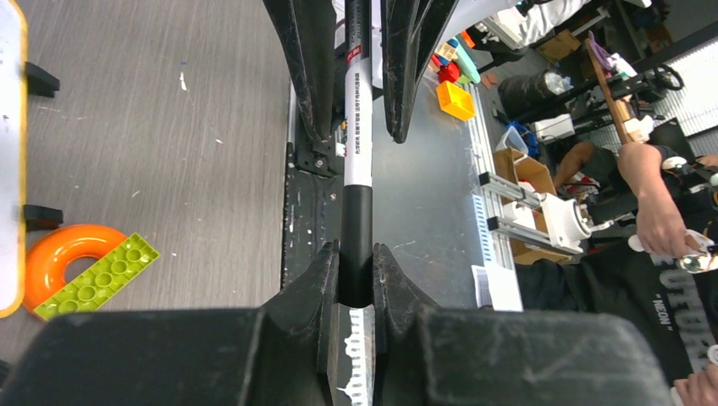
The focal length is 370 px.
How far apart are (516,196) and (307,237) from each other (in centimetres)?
62.8

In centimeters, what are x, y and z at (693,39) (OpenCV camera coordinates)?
(268.9, -133.4, 291.3)

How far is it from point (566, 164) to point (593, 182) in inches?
18.53

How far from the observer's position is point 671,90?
116.53 inches

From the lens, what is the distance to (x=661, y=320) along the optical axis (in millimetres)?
1043

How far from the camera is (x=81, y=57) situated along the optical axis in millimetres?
400

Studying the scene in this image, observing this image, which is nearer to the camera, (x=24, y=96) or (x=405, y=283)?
(x=405, y=283)

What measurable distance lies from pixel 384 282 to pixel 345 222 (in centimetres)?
3.5

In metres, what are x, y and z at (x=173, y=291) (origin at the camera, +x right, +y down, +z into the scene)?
(-0.194, 0.091, 0.383)

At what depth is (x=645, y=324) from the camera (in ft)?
3.470

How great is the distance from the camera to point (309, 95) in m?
0.139

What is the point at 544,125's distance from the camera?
11.505 ft

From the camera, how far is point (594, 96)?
11.094 feet

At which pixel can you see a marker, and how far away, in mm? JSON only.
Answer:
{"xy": [359, 126], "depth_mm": 130}

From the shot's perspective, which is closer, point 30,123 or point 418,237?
point 30,123

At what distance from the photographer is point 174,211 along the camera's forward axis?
0.411m

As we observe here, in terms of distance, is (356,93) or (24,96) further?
(24,96)

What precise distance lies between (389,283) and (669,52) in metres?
4.069
